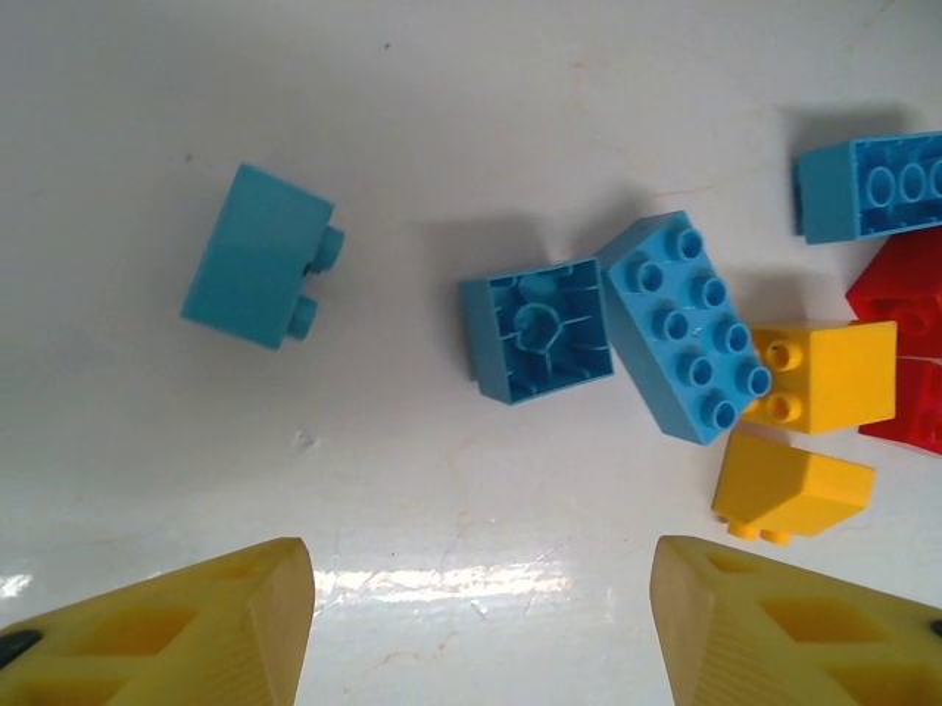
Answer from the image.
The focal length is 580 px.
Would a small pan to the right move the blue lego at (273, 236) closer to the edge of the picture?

yes

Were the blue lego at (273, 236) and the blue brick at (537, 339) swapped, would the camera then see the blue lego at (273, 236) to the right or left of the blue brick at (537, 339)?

right

